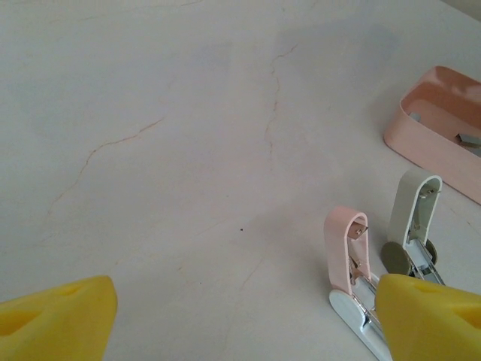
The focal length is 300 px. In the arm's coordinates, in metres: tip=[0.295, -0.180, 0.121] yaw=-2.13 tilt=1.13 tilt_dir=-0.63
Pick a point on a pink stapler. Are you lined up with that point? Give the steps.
Pink stapler: pixel (347, 255)
Going straight down, the gripper lands at: (220, 349)
Gap right in the image ≈ 0.067 m
Gap up in the image ≈ 0.041 m
Image right, in the arm's axes = (cos(yaw), sin(yaw)) = (cos(-2.13), sin(-2.13)) = (-0.531, -0.848)
Image up, in the arm's axes = (-sin(yaw), cos(yaw)) = (0.848, -0.531)
Move = gap right · image right + gap up · image up = 0.067 · (-0.531, -0.848) + 0.041 · (0.848, -0.531) = (-0.001, -0.079) m
Goal = tip + move = (0.295, -0.180) + (-0.001, -0.079) = (0.294, -0.259) m
Length of the move = √((-0.001)² + (-0.079)²) = 0.079 m
Lined up (within 0.02 m)? 0.079 ≥ 0.02, so no
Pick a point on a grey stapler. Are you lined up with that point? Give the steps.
Grey stapler: pixel (409, 219)
Going straight down, the gripper lands at: (220, 349)
Gap right in the image ≈ 0.121 m
Gap up in the image ≈ 0.072 m
Image right, in the arm's axes = (cos(yaw), sin(yaw)) = (cos(-2.13), sin(-2.13)) = (-0.531, -0.848)
Image up, in the arm's axes = (-sin(yaw), cos(yaw)) = (0.848, -0.531)
Move = gap right · image right + gap up · image up = 0.121 · (-0.531, -0.848) + 0.072 · (0.848, -0.531) = (-0.003, -0.141) m
Goal = tip + move = (0.295, -0.180) + (-0.003, -0.141) = (0.292, -0.321) m
Length of the move = √((-0.003)² + (-0.141)²) = 0.141 m
Lined up (within 0.02 m)? 0.141 ≥ 0.02, so no
